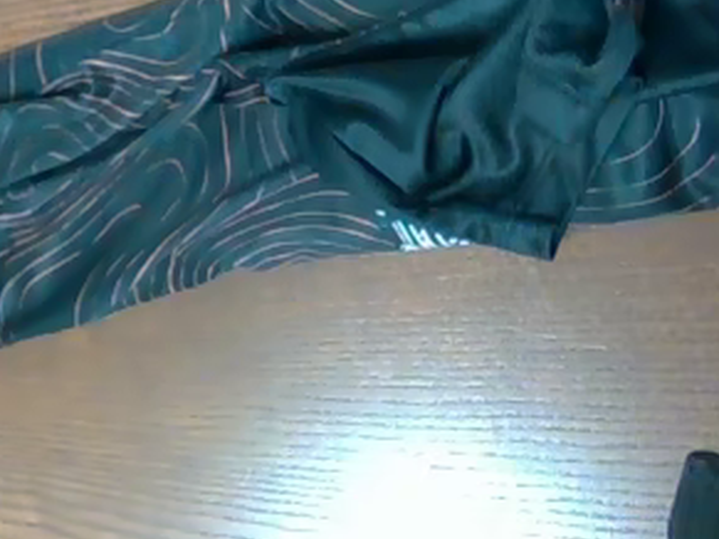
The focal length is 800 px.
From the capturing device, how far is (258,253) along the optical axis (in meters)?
0.362

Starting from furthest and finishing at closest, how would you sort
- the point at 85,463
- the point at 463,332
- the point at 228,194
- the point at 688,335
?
the point at 85,463 → the point at 228,194 → the point at 463,332 → the point at 688,335

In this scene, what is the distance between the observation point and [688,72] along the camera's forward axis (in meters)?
0.286

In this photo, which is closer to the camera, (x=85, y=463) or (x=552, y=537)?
(x=552, y=537)

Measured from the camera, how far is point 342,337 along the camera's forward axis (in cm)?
35.5

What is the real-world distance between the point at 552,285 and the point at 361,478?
0.115 meters

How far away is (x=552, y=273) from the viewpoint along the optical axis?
32.6cm

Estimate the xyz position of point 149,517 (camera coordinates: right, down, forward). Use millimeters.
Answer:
(-103, 121, 387)

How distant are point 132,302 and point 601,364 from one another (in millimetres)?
214

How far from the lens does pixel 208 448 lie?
376 millimetres

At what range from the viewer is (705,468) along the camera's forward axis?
0.096m

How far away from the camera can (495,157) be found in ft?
1.036

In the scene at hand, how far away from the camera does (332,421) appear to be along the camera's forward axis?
1.169ft

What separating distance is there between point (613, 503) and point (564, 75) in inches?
6.37

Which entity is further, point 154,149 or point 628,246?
point 154,149

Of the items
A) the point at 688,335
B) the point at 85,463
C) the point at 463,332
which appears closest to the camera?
the point at 688,335

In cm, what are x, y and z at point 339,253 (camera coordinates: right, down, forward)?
(-1.0, -0.7, 35.2)

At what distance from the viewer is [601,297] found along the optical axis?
320mm

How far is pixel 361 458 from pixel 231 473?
6.5 cm

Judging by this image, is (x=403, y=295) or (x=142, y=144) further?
(x=142, y=144)

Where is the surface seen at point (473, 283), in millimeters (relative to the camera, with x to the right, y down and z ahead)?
(45, 5, 336)

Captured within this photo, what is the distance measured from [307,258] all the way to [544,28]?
137mm

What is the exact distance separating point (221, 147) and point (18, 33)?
0.491 ft
